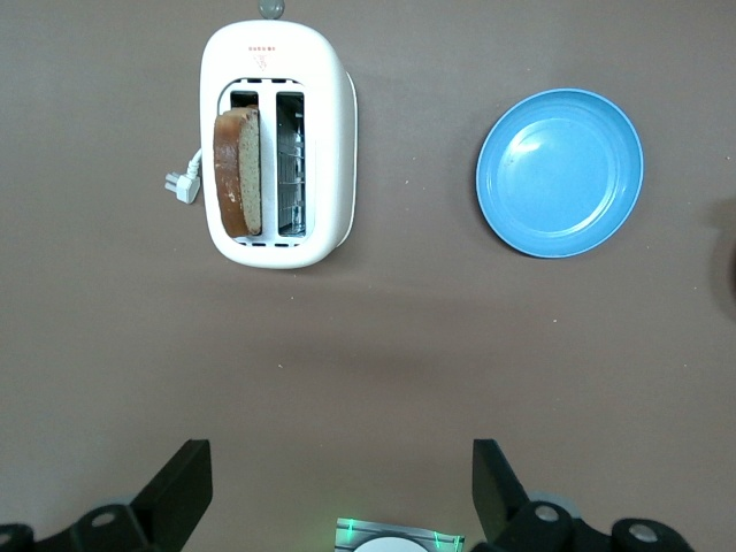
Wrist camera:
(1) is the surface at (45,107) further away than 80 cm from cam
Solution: No
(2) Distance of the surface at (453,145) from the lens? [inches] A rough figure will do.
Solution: ~21 in
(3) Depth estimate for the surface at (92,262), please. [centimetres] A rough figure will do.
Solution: ~60 cm
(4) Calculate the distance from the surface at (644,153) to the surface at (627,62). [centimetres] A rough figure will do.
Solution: ~11 cm
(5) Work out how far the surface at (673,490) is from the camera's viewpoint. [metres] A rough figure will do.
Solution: ~0.64 m
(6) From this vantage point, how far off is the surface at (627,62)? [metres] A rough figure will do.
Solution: ~0.52 m
